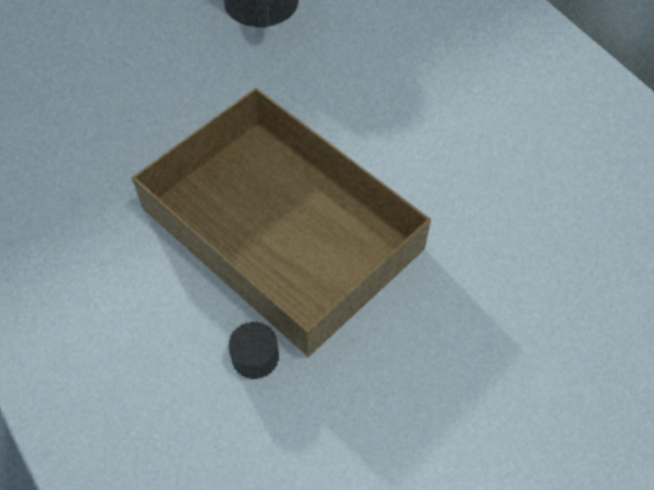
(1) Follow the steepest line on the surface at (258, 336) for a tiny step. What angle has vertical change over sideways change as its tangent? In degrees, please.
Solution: 0°.
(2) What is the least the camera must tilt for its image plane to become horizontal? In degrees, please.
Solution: 33°.
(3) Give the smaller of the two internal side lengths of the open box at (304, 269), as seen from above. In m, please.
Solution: 0.132 m.
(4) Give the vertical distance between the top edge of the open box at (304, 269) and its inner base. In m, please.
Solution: 0.041 m.
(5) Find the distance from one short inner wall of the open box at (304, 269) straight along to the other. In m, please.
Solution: 0.194 m.
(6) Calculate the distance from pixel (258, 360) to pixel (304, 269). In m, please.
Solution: 0.098 m.
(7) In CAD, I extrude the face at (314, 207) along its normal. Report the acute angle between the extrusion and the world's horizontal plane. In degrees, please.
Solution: 90°.
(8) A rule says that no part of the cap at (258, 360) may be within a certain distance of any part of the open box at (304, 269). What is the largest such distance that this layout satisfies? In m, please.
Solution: 0.010 m.
